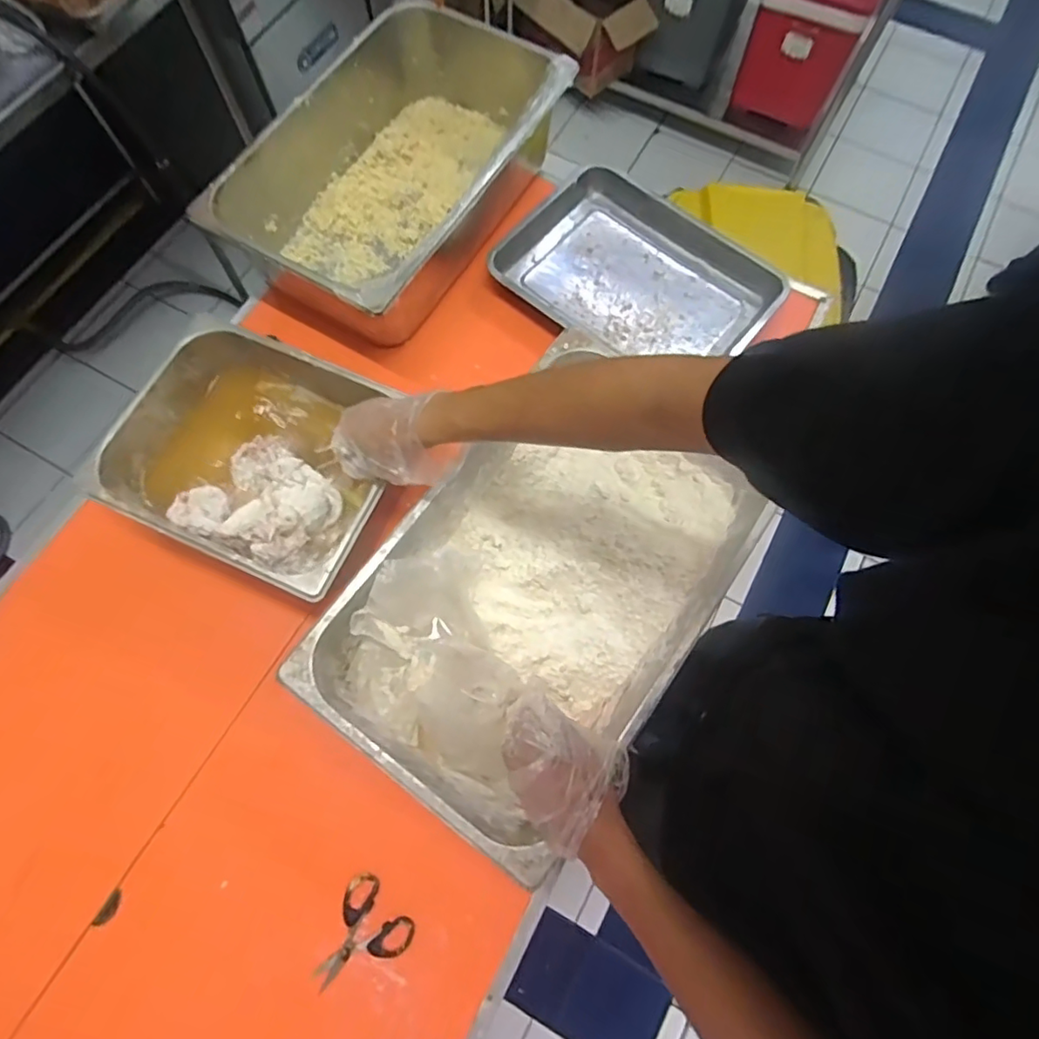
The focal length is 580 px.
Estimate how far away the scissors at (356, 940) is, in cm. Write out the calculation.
Edge pixels: (313, 972), (416, 925)
True size across the line of sight: about 12.4 cm
Apparent size = sqrt((416 - 313)^2 + (972 - 925)^2) = 113 px
Depth = focal length * true size / apparent size = 580 * 12.4 / 113 = 63.6 cm
